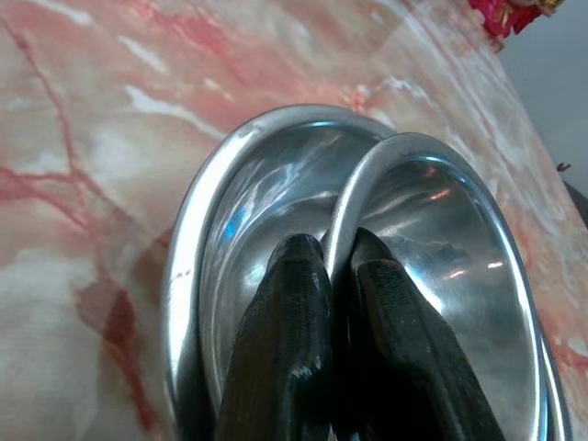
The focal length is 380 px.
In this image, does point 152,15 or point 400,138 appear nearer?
point 400,138

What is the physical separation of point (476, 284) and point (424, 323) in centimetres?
11.1

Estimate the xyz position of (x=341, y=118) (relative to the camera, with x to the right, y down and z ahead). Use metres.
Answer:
(0.017, -0.040, 0.145)

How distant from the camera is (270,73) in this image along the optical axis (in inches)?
8.72

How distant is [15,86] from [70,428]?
116 millimetres

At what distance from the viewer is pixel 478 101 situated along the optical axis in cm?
44.1

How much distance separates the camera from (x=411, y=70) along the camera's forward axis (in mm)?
357

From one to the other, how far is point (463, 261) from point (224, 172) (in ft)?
0.349

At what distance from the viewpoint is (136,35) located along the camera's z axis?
17.6cm

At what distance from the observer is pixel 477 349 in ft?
0.507

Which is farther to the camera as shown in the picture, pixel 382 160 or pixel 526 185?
pixel 526 185

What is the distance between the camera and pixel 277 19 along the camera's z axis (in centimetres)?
25.6

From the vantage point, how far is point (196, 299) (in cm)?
8.9

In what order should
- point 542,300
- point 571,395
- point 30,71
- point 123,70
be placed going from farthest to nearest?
point 542,300 > point 571,395 > point 123,70 > point 30,71

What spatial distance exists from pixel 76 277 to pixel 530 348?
0.549ft

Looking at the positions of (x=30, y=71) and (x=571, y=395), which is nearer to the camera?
(x=30, y=71)

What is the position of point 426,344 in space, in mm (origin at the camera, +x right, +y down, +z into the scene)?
(21, 20, 60)

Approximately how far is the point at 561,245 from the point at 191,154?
15.31 inches

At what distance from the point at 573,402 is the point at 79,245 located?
0.994 feet

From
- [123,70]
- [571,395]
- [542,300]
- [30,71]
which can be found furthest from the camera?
[542,300]

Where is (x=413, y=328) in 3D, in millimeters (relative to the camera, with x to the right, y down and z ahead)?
(19, 18, 62)

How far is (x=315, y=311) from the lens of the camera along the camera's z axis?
63 millimetres

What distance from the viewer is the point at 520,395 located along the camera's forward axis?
14.3cm
